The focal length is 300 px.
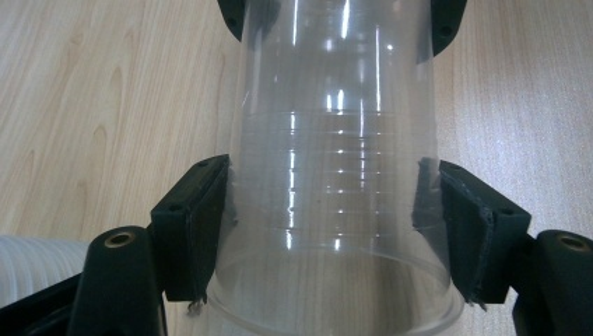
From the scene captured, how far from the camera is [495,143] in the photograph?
14.0 centimetres

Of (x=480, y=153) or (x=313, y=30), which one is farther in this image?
(x=480, y=153)

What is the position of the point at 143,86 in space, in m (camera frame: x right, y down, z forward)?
(-0.112, -0.060, 0.221)

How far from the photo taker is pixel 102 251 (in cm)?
6.4

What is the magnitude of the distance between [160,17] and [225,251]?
225 millimetres

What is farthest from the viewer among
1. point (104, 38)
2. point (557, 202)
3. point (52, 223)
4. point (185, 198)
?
point (104, 38)

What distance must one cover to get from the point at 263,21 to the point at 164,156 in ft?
0.447

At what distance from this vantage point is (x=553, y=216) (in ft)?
0.410

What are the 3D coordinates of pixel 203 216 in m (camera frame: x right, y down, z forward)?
(-0.024, 0.013, 0.080)

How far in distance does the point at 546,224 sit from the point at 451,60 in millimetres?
90

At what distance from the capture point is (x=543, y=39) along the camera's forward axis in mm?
149

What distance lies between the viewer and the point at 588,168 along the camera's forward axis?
12.7cm

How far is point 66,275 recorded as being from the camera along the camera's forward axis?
126 mm

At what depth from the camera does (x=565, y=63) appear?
142 mm

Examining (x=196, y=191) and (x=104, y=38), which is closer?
(x=196, y=191)

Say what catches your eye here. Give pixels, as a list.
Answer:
- clear plastic cup (336, 174)

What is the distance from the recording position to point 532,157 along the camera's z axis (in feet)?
0.439

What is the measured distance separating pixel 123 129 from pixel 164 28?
0.087 metres
